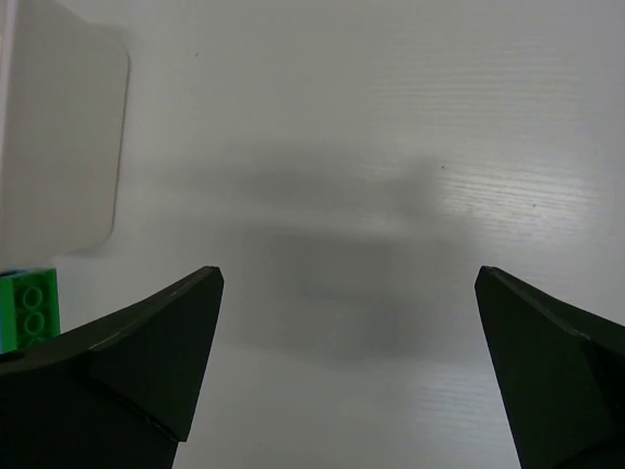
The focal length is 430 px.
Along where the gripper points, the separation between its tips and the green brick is 4.5 cm.
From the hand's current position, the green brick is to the left.
